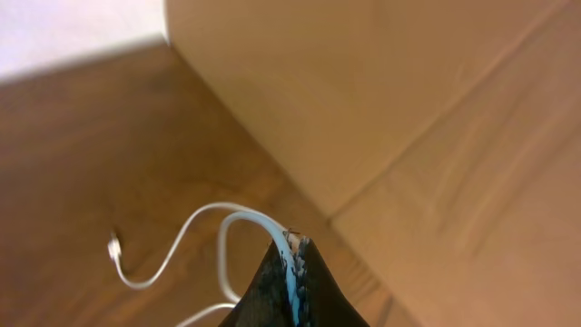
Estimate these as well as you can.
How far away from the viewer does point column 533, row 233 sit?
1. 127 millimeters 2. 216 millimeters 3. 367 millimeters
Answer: 2
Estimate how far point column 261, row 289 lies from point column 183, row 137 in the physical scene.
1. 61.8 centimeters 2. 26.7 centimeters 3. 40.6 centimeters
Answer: 3
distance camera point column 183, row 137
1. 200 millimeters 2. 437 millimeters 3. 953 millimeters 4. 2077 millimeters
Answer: 2
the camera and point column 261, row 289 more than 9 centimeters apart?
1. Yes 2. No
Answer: 2
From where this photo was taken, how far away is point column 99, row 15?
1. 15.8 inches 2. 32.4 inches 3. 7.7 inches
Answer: 1
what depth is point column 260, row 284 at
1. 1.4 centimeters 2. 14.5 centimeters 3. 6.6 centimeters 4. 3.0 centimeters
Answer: 3
